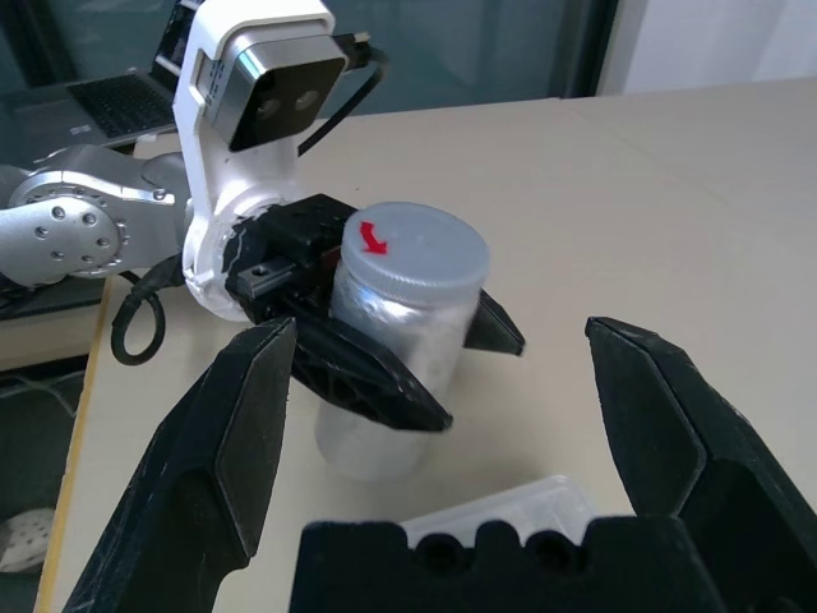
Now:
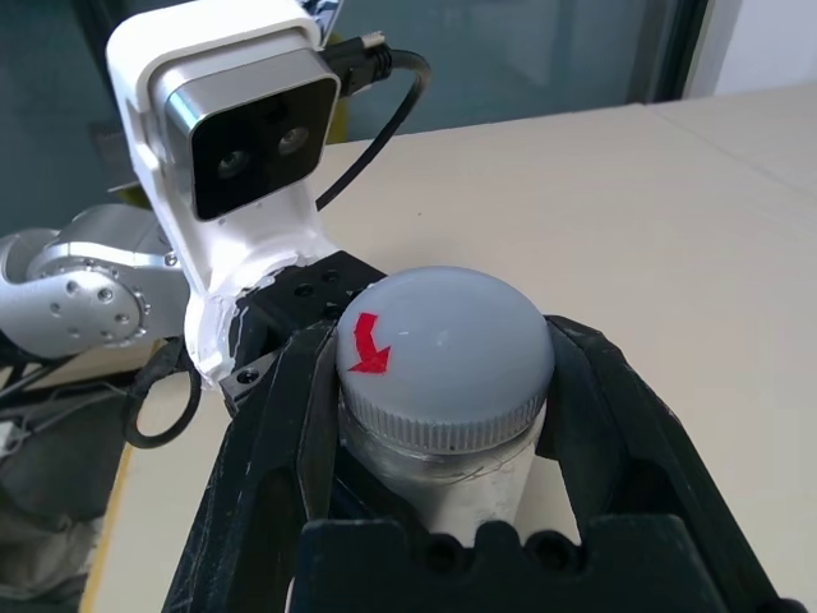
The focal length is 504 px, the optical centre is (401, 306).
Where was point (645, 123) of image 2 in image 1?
[563, 114]
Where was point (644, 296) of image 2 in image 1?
[562, 258]
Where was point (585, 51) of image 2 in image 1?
[509, 49]
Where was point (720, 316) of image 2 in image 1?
[623, 272]
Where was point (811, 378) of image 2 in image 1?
[690, 317]
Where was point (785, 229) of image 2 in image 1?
[675, 204]
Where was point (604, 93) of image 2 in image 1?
[527, 90]
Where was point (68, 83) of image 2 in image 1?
out of view
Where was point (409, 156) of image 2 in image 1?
[350, 138]
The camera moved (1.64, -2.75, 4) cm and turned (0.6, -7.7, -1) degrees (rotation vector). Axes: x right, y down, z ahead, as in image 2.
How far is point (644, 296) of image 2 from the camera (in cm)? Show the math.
In image 1: (562, 258)
Lens distortion: small
Without the rotation = (562, 258) rotated by (-0.6, 7.7, 1) degrees = (641, 264)
Disparity in y = 264 - 296 = -32 px
Pixels from centre = 264 - 306 = -42 px
Depth = (focal length * move down - pixels from centre * move ahead) / disparity = (504 * (-2.75) - (-42) * 4) / (-32) = (-1386 - (-168)) / (-32) = -1218 / (-32) = 38.1 cm
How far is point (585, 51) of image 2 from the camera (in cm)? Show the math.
In image 1: (509, 49)
Lens distortion: small
Without the rotation = (509, 49) rotated by (-0.6, 7.7, 1) degrees = (586, 48)
Disparity in y = 48 - 51 = -3 px, too small to triangulate
Depth by eye ~ 143.9 cm
